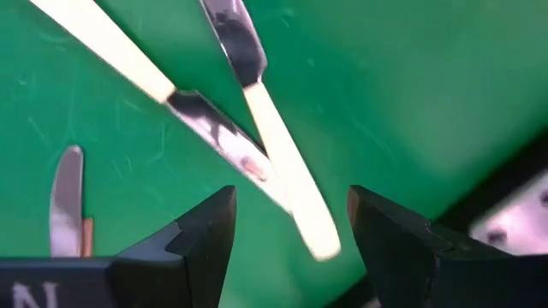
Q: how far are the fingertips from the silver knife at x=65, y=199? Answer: 0.147 m
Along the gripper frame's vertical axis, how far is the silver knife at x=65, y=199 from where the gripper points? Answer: down: 0.028 m
